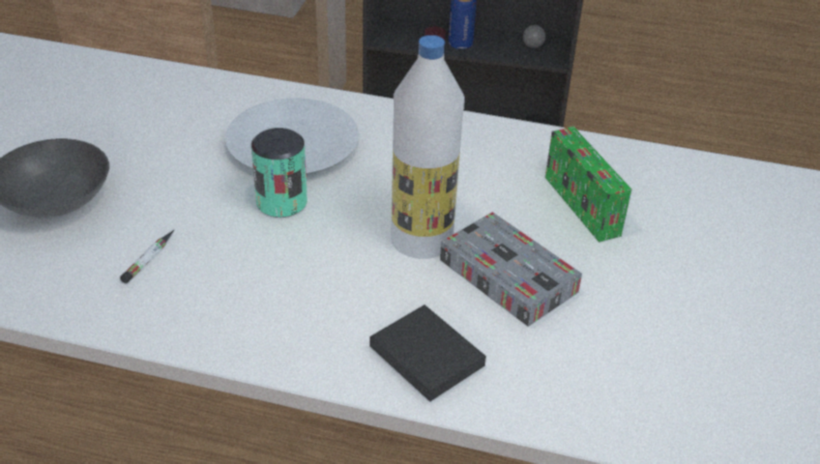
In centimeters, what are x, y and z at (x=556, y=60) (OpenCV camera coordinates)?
(36.8, -43.1, 247.4)

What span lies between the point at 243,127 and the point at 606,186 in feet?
1.902

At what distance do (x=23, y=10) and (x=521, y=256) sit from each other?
246.3 centimetres

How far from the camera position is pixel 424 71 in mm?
1186

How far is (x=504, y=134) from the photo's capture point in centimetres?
157.9

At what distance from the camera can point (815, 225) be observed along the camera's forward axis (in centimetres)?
142.7

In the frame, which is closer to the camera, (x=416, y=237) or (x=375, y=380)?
(x=375, y=380)

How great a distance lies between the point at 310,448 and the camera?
1905mm

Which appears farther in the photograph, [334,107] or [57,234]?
[334,107]

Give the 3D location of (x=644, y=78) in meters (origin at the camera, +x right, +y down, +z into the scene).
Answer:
(0.709, -0.464, 2.978)

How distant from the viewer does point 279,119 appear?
5.193 feet

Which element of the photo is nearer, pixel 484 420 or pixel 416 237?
pixel 484 420

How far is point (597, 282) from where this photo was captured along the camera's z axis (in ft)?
4.336

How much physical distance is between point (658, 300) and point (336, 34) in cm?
164.8

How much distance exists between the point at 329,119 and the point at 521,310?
0.510 m

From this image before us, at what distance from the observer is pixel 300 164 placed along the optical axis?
136.1 cm

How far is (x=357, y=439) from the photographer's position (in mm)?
1924
